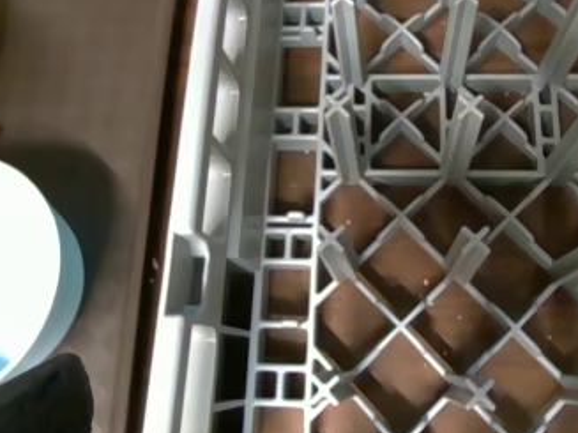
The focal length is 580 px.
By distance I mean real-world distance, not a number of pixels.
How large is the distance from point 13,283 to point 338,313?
173 millimetres

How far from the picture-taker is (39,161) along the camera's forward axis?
1.134 ft

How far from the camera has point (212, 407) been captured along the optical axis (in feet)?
0.803

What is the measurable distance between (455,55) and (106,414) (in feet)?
0.809

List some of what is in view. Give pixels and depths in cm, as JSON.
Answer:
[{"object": "dishwasher rack", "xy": [547, 195], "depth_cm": 28.5}]

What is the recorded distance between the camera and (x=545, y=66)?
0.281 meters

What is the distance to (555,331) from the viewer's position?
0.893ft

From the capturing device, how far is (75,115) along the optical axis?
0.350m

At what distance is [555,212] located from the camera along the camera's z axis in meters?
0.282

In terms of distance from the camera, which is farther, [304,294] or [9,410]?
[304,294]

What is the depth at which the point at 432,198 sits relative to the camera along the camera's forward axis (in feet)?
0.970

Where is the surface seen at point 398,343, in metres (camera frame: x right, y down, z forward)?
(0.055, 0.063, 0.286)

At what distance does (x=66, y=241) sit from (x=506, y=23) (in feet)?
0.850

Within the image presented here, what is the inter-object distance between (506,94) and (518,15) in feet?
0.163

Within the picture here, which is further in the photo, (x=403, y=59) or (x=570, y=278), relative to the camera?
(x=403, y=59)

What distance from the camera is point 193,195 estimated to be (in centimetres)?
21.9

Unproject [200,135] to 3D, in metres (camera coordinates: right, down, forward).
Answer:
(-0.033, -0.032, 0.228)
